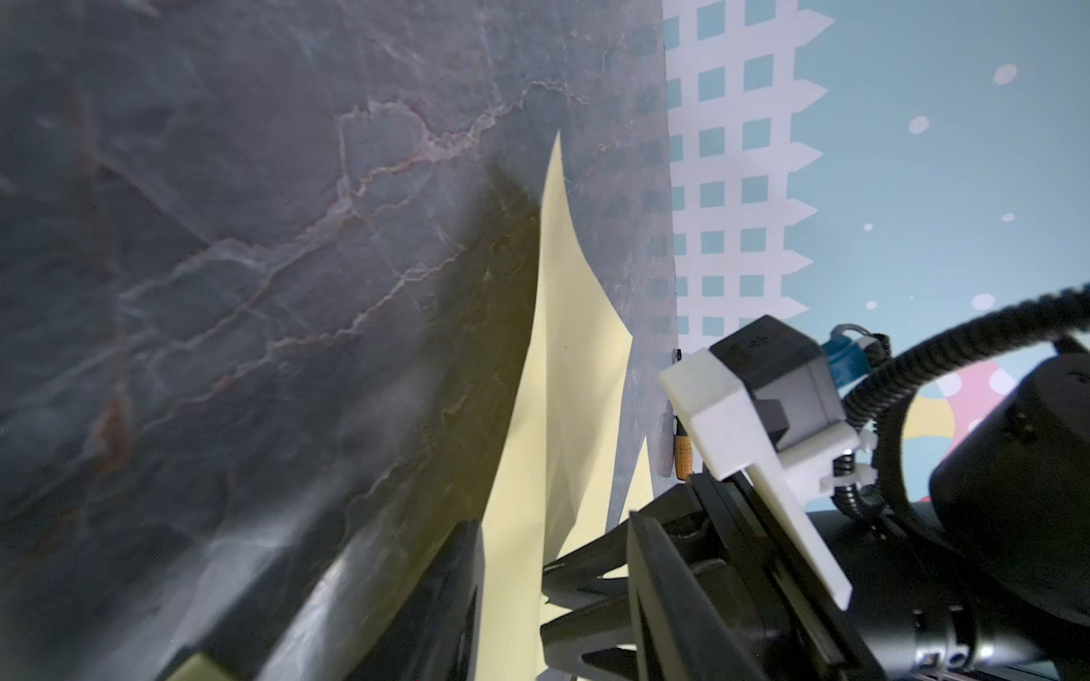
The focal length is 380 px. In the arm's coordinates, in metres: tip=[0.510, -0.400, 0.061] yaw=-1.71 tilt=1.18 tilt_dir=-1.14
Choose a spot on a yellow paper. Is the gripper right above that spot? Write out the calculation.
Yellow paper: at (565, 417)
Where the gripper would land: (431, 516)
Offset right in the picture ≈ 0.094 m
Offset up in the picture ≈ 0.014 m
Picture right, in the arm's axes = (cos(yaw), sin(yaw)) = (cos(-1.71), sin(-1.71)) = (-0.139, -0.990)
Picture up, in the arm's axes = (-sin(yaw), cos(yaw)) = (0.990, -0.139)
Move = offset right * picture right + offset up * picture up = 0.094 * (-0.139, -0.990) + 0.014 * (0.990, -0.139) = (0.001, -0.095) m
Goal = tip + move = (0.510, -0.400) + (0.001, -0.095) = (0.511, -0.495) m
Length of the move = sqrt(0.001^2 + (-0.095)^2) = 0.095 m
Lined up (within 0.02 m)? 0.095 >= 0.02, so no
